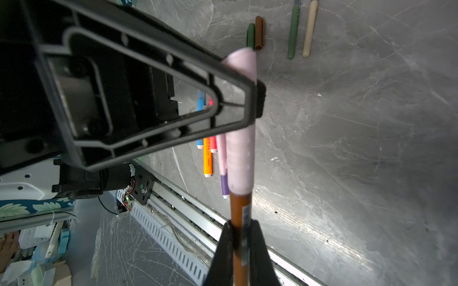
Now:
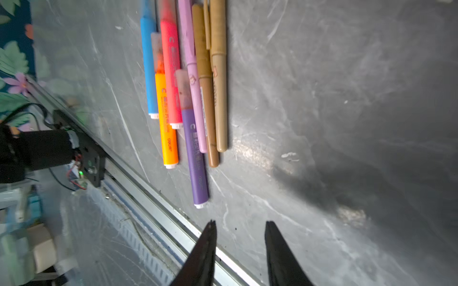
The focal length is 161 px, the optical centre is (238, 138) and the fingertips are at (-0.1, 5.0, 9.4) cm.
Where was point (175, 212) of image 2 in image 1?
[206, 210]
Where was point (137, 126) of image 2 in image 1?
[184, 156]
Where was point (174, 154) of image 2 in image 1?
[210, 168]
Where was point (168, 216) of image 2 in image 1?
[201, 214]
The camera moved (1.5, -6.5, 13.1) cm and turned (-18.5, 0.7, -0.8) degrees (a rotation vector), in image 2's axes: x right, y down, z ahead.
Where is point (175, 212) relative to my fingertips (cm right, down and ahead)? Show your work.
In image 1: (206, 210)
Lens distortion: small
Without the rotation = (206, 210) rotated by (18.5, -0.7, 0.8) degrees = (206, 153)
Parallax in y = 153 − 212 = -59 px
Pixels from centre = 153 − 138 = 15 px
Depth = (focal length × move down − pixels from centre × move ahead) ÷ parallax = (161 × (-6.5) − 15 × 13.1) ÷ (-59) = (-1046.5 − 196.5) ÷ (-59) = -1243 ÷ (-59) = 21.1 cm
Right of the camera ≈ -8.3 cm
Down from the camera ≈ 9.3 cm
From the fingertips = (right, down, depth) − fingertips = (-8.3, 9.3, 21.1) − (-0.1, 5.0, 9.4) = (-8.2, 4.3, 11.7) cm
Between the fingers? no
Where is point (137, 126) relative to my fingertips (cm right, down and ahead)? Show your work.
In image 1: (184, 156)
Lens distortion: small
Without the rotation = (184, 156) rotated by (18.5, -0.7, 0.8) degrees = (181, 103)
Parallax in x = 181 − 137 = 44 px
Pixels from centre = 181 − 238 = -57 px
Depth = (focal length × move right − pixels from centre × move ahead) ÷ parallax = (161 × 1.5 − (-57) × 13.1) ÷ 44 = (241.5 − (-746.7)) ÷ 44 = 988.2 ÷ 44 = 22.5 cm
Right of the camera ≈ -14.3 cm
Down from the camera ≈ -1.5 cm
From the fingertips = (right, down, depth) − fingertips = (-14.3, -1.5, 22.5) − (-0.1, 5.0, 9.4) = (-14.2, -6.5, 13.1) cm
Between the fingers? no
